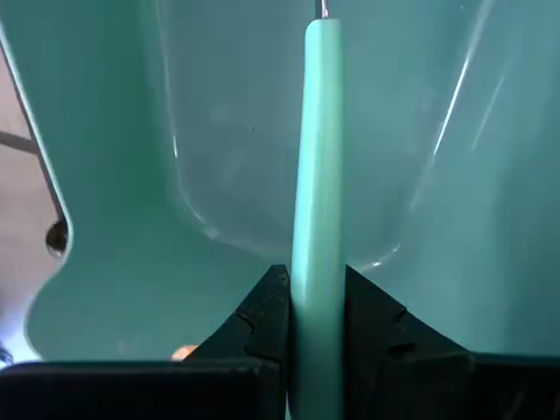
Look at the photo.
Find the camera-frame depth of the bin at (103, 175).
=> Roughly 18.4 cm
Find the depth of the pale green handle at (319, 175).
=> Roughly 8.4 cm
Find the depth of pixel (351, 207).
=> Roughly 21.5 cm
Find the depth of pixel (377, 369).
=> Roughly 6.1 cm
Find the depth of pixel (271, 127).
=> Roughly 19.9 cm
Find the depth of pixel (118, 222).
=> Roughly 20.3 cm
